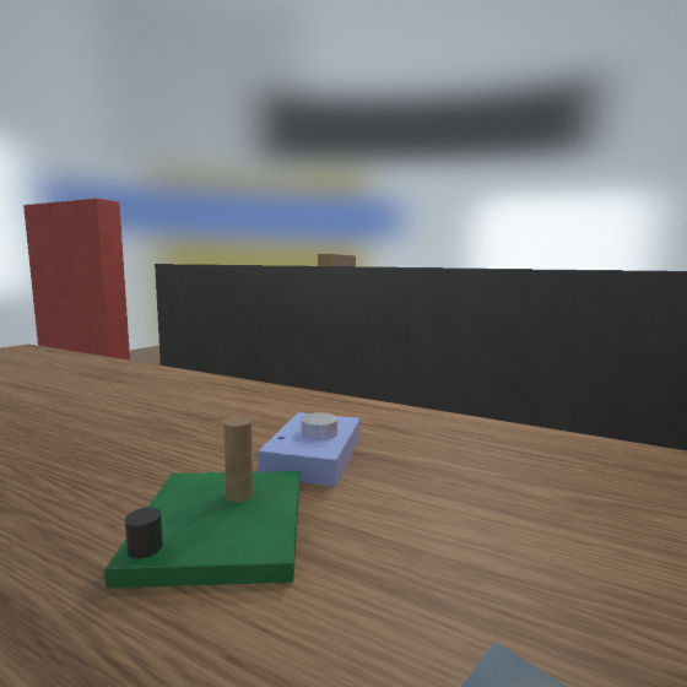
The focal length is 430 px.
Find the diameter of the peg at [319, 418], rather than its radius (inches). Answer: 1.2 in
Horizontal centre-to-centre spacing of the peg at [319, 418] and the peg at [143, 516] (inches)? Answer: 6.6 in
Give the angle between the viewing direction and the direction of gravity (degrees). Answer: 80 deg
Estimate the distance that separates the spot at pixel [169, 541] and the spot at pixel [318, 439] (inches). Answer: 5.7 in
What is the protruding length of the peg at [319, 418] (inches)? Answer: 0.5 in
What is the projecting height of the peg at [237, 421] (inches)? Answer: 2.0 in
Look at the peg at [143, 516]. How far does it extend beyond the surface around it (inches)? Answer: 0.7 in
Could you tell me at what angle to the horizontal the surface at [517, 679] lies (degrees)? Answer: 0 deg
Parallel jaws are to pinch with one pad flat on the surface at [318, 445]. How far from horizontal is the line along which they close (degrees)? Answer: 88 deg
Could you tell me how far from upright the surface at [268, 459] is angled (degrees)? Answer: 1 deg
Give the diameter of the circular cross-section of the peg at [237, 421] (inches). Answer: 0.7 in
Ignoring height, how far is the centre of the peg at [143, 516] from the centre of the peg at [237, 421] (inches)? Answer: 2.7 in
